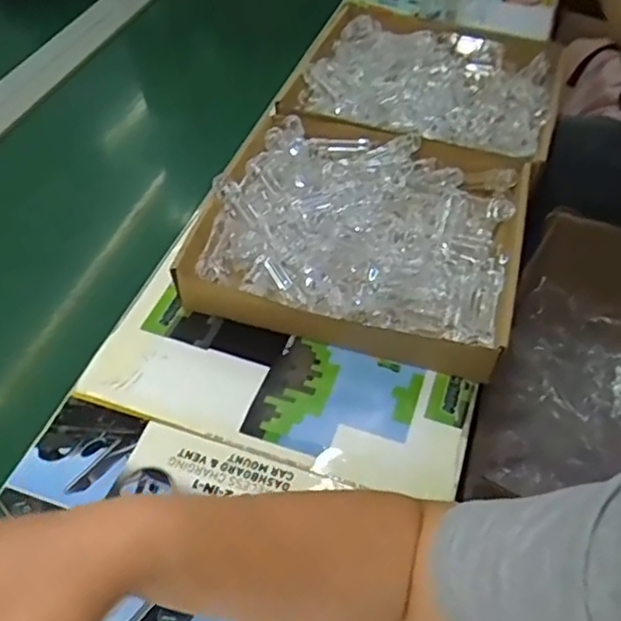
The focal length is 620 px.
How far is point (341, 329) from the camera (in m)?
0.593
